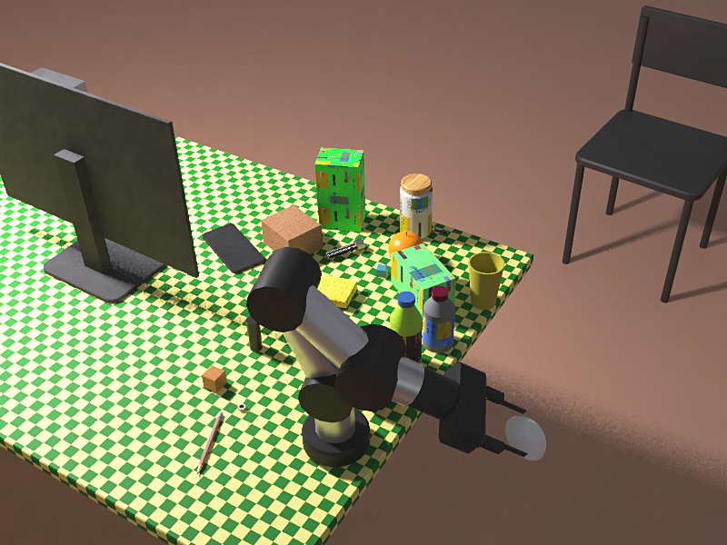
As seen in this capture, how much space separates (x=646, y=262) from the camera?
331.2 cm

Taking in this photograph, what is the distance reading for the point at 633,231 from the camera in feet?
11.355

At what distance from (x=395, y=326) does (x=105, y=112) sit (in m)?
0.633

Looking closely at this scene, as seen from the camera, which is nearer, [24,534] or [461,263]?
[461,263]

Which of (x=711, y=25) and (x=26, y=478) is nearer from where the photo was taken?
(x=26, y=478)

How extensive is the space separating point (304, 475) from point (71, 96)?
79.1 centimetres

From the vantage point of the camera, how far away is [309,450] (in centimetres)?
145.2

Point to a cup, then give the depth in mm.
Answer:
(484, 279), 1685 mm

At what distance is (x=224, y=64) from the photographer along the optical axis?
465.7 centimetres

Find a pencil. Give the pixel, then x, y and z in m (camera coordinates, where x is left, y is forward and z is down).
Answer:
(209,441), at (0.257, 1.491, 0.283)

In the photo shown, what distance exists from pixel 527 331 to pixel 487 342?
150mm

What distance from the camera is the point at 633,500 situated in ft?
8.178

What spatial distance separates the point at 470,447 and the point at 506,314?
183.9 centimetres

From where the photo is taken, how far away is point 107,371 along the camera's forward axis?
1637 millimetres

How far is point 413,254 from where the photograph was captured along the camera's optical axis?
1761mm

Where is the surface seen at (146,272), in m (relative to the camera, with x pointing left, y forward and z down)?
(0.447, 1.841, 0.001)

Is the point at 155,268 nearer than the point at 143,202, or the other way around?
the point at 143,202

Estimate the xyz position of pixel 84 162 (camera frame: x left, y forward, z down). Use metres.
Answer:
(0.528, 1.692, -0.209)

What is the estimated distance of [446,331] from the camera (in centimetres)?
162.4
